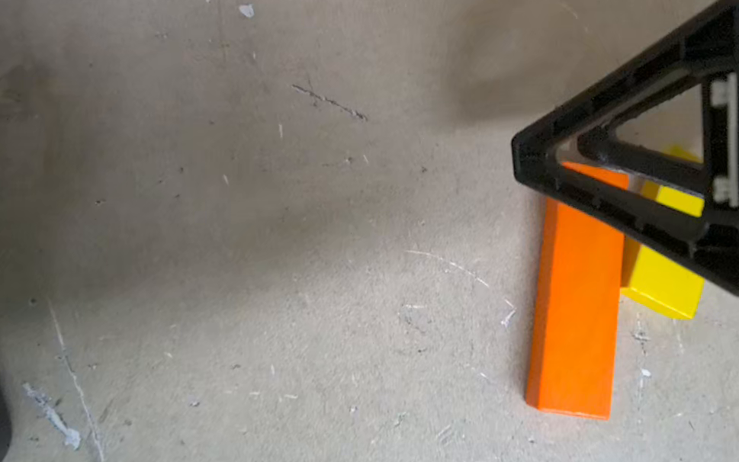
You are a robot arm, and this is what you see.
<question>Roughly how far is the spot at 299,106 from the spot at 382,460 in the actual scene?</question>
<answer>129 mm</answer>
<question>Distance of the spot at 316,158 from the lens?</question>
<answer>203 mm</answer>
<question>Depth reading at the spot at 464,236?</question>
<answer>201 mm</answer>
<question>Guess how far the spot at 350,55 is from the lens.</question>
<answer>210 mm</answer>
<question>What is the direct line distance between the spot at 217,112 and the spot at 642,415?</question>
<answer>201 mm</answer>
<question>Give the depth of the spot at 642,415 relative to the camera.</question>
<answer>193 mm</answer>
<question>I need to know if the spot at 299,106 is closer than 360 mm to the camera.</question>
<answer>yep</answer>
